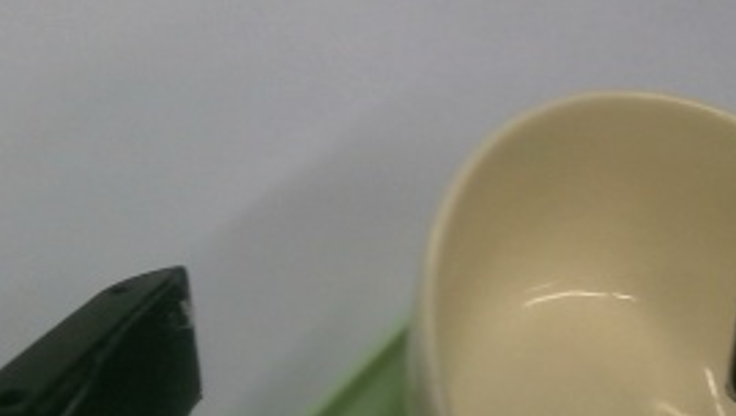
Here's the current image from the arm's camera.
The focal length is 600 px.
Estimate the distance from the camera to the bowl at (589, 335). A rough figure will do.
Roughly 160 mm from the viewpoint.
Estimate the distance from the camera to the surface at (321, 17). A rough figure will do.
Roughly 211 mm from the viewpoint.
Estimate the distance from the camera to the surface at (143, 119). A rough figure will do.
Roughly 174 mm from the viewpoint.
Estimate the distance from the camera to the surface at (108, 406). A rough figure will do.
Roughly 67 mm from the viewpoint.
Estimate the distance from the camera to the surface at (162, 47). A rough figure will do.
Roughly 189 mm from the viewpoint.
